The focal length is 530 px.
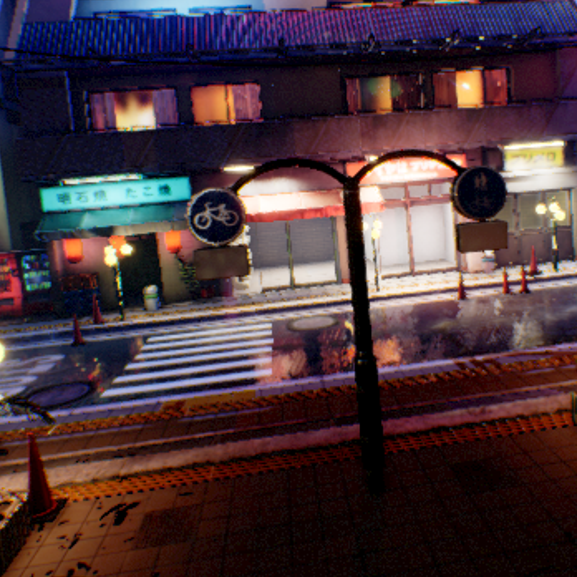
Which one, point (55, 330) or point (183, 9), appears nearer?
point (55, 330)

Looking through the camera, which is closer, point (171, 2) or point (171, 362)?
point (171, 362)

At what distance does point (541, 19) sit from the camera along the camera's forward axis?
15611 mm

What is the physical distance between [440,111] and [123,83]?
388 inches

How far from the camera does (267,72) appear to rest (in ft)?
54.2

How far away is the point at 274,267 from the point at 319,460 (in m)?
17.6

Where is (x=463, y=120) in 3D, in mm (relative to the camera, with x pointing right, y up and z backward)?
(5490, 5280, -15594)

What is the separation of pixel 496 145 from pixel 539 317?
6347mm

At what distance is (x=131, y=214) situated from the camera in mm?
16640

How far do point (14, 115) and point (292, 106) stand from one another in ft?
33.7

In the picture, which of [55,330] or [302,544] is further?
[55,330]

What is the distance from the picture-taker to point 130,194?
16.8 meters

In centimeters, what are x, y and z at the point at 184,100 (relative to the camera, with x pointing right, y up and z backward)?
(-320, 599, -1664)

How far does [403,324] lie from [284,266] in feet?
37.2

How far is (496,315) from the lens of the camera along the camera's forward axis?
12.8 m

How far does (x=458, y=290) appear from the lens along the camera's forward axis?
1485 cm

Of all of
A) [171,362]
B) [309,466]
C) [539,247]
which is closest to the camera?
[309,466]

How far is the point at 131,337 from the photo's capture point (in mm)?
14937

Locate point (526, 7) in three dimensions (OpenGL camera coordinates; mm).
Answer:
(7874, 9306, -15850)

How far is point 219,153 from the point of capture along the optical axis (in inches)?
617

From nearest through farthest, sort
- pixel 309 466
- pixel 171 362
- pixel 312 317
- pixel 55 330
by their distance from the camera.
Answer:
pixel 309 466, pixel 171 362, pixel 312 317, pixel 55 330

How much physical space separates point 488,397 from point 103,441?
5523 millimetres

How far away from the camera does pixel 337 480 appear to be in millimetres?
5936
